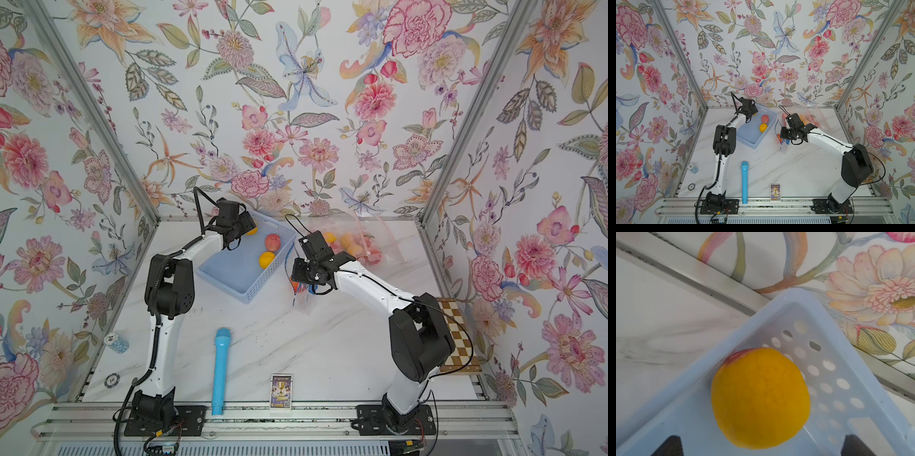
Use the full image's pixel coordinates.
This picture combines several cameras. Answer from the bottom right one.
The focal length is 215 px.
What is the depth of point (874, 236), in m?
0.17
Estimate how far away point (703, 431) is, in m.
0.15
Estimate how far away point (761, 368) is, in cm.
12.7
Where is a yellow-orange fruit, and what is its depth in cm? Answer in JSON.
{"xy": [760, 397], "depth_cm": 11.8}
